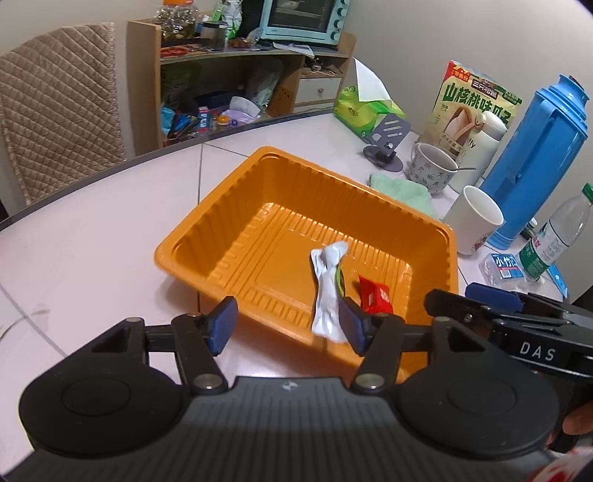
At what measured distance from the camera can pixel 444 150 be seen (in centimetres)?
54.6

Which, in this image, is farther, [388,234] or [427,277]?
[388,234]

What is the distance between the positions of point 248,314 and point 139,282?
0.144m

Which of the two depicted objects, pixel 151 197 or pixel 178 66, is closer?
pixel 151 197

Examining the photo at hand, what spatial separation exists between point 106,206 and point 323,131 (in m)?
0.440

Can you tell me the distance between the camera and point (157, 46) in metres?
0.565

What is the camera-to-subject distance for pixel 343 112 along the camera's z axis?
58.8 cm

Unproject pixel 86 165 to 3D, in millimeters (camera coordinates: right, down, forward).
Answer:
(-726, -248, 771)

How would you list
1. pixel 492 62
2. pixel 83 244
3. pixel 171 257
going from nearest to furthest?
pixel 171 257
pixel 83 244
pixel 492 62

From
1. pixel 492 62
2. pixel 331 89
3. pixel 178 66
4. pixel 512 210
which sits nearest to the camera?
pixel 512 210

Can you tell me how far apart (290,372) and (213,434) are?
212 millimetres

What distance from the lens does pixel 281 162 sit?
1.124 ft

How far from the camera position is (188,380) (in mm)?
59

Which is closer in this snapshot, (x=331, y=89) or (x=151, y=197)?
(x=151, y=197)

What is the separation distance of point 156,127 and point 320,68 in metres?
0.787

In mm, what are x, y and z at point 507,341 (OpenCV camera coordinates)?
(109, 54, 99)

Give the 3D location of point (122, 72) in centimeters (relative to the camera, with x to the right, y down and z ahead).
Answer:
(-68.8, -66.3, 83.6)

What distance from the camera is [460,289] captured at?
0.340 metres

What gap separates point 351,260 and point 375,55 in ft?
3.653

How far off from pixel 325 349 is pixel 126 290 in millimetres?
207

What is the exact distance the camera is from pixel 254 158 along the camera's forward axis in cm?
32.3

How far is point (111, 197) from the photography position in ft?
1.063

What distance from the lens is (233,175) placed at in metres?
0.294
